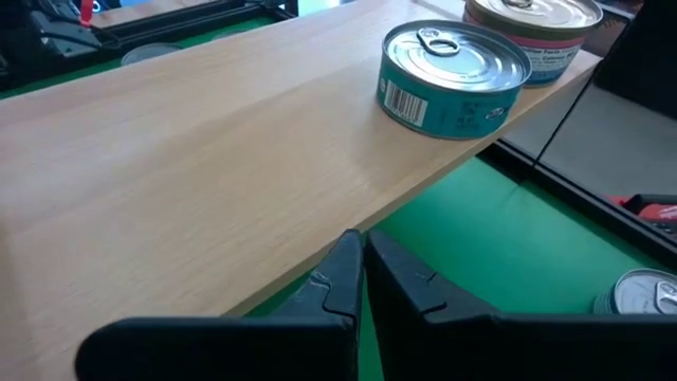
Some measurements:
What's the camera depth reading for the teal-labelled tin?
(A) 10 cm
(B) 18 cm
Answer:
B
Quick check: width of the teal-labelled tin?
(A) 8 cm
(B) 3 cm
(C) 2 cm
(D) 5 cm
Answer:
A
Let me know the depth of the shelf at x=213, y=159.
(A) 18 cm
(B) 30 cm
(C) 11 cm
(D) 6 cm
Answer:
A
